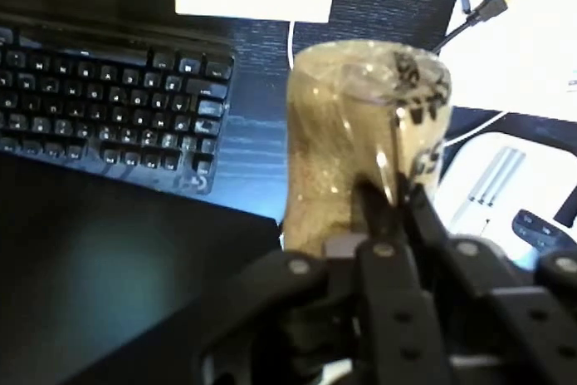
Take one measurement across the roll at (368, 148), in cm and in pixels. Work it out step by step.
Physical size ≈ 4.3 cm
Edges: (287, 146), (440, 151)
Apparent size = √((440 - 287)² + (151 - 146)²) = 153 px
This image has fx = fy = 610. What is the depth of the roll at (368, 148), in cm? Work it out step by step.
Distance = focal length × physical size / apparent size = 610 × 4.3 / 153 = 17.1 cm
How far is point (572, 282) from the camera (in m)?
0.116
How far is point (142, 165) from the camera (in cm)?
58.2
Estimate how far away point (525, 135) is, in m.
0.680
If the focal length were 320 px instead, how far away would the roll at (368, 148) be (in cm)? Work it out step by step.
Distance = focal length × physical size / apparent size = 320 × 4.3 / 153 = 9.0 cm
